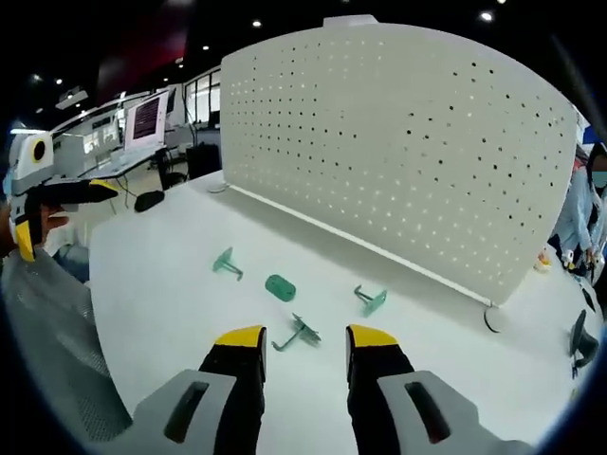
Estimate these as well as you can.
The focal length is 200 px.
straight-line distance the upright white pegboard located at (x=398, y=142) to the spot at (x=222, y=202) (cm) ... 39.6
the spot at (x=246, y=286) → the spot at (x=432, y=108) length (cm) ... 34.1
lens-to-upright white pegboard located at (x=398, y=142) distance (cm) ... 23.2
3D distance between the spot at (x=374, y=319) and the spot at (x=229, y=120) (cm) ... 50.4
